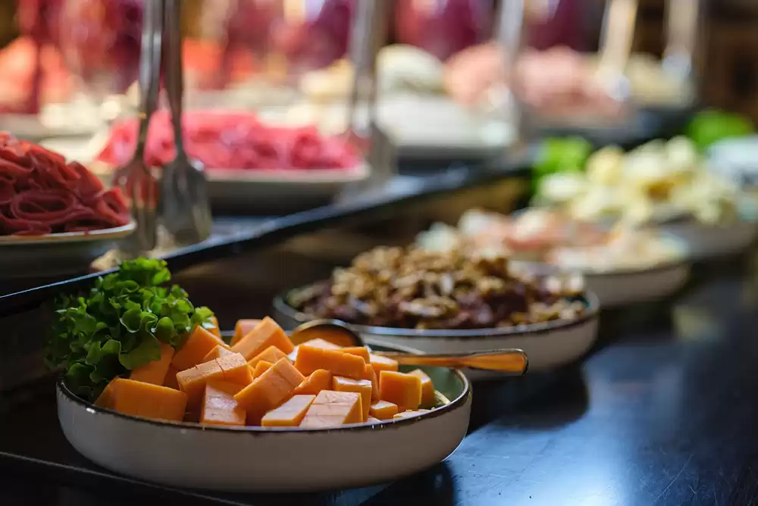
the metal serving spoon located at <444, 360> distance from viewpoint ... 96.6 cm
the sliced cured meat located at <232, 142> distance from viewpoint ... 134.4 cm
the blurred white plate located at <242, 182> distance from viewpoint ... 129.4 cm
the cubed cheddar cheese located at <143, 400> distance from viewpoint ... 85.2 cm
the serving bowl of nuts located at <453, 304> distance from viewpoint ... 111.6 cm
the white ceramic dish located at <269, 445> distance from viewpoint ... 82.3 cm
